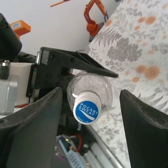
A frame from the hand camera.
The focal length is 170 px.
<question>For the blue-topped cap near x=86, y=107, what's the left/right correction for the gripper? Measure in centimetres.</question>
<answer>0.4cm left</answer>
